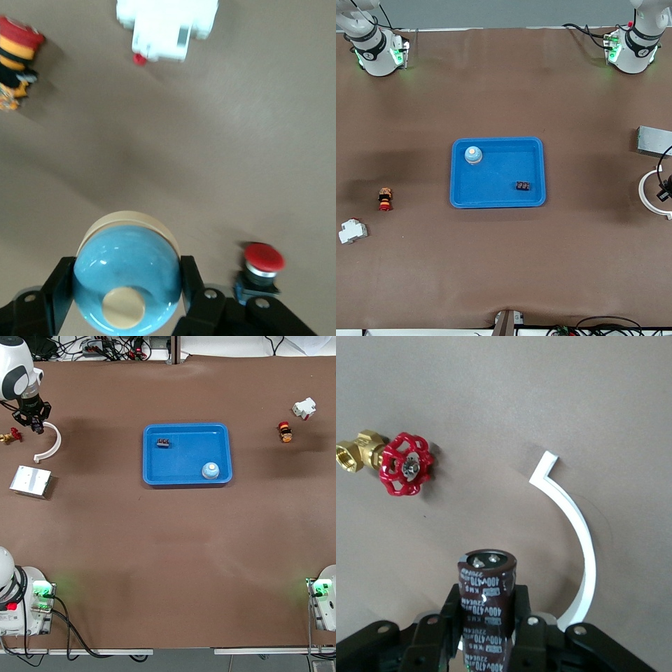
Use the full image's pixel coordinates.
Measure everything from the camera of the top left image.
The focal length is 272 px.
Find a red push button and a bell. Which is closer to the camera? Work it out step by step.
Red push button: at (262, 267), depth: about 26.2 cm
Bell: at (127, 276), depth: about 12.6 cm
Comparison: 12.6 < 26.2
Closer: bell
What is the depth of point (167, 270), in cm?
13.3
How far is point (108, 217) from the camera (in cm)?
15.7
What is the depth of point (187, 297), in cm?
12.6
